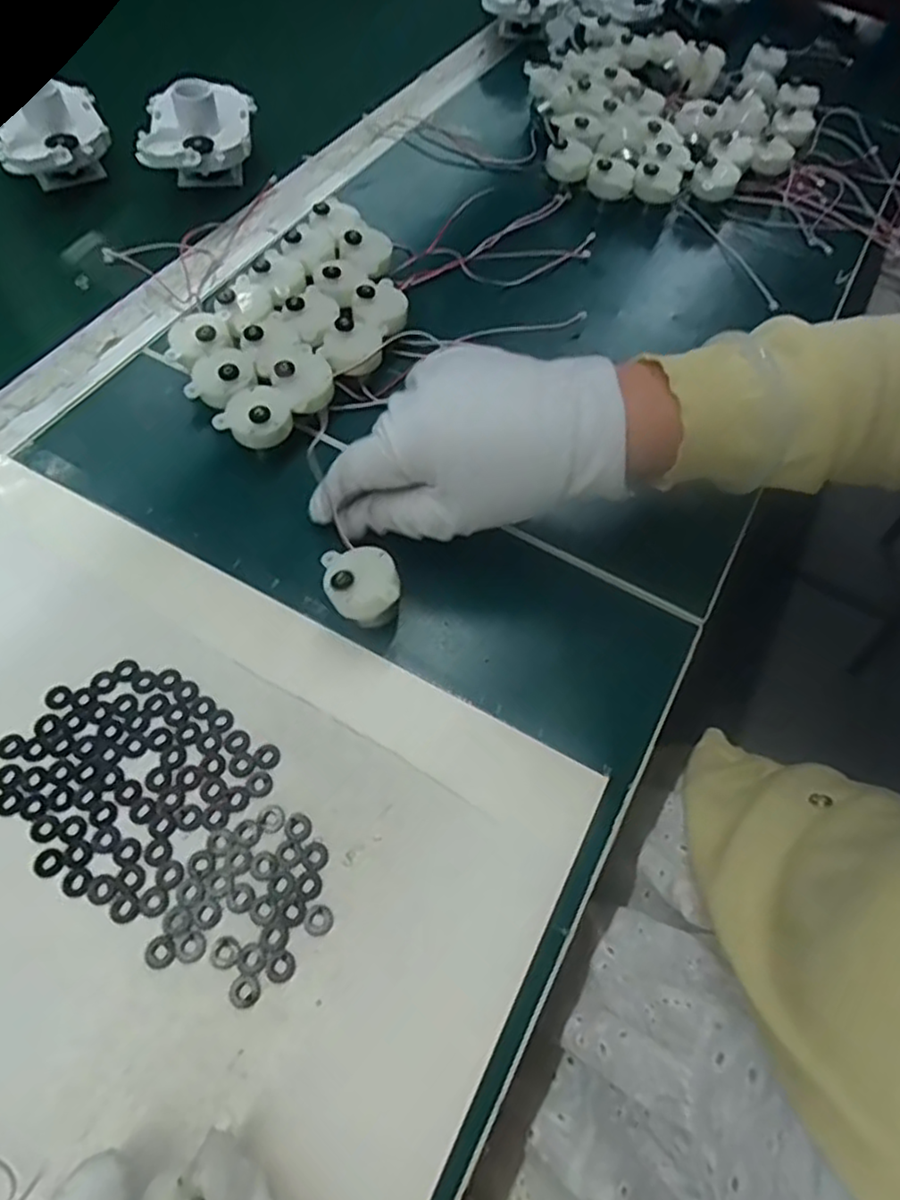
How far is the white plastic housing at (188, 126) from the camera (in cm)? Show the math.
Edge pixels: (135, 142), (251, 142)
True size ≈ 7.9 cm
Apparent size = 251 - 135 = 116 px
Focal length ≈ 680 px
Depth = focal length · true size / apparent size = 680 · 7.9 / 116 = 46.3 cm
